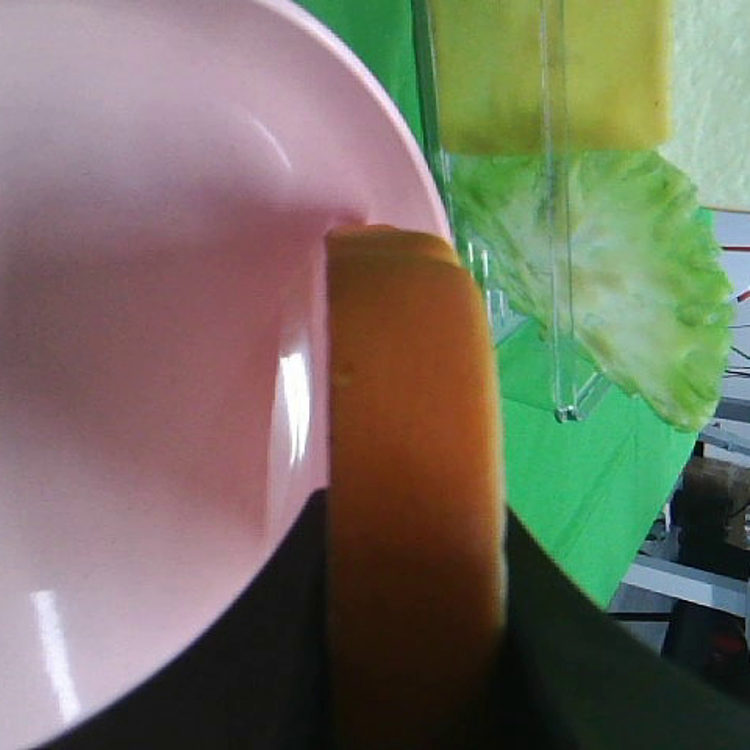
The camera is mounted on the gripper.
Let's figure out how wide the lettuce is. (in centimetres)
Answer:
5.9 cm
The lettuce, length end to end? (in centimetres)
Answer:
9.4 cm
whats closer to the camera the plate or the lettuce
Answer:
The plate
